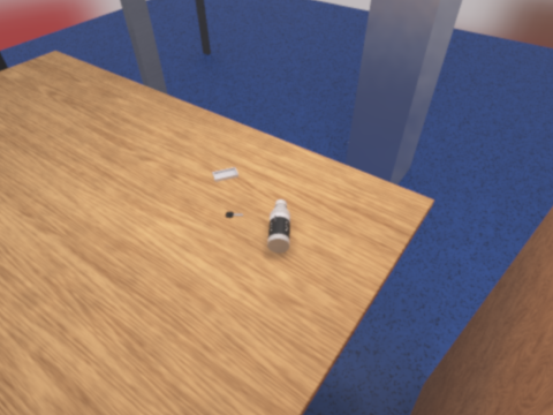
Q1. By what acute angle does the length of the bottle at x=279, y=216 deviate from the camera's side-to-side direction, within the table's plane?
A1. 87 deg

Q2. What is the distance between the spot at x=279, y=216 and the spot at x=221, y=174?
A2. 0.28 m

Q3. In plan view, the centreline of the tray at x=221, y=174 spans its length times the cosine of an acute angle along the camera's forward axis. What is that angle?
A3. 71 deg

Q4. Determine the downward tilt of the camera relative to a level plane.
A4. 44 deg

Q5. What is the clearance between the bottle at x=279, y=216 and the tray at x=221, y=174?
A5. 0.18 m

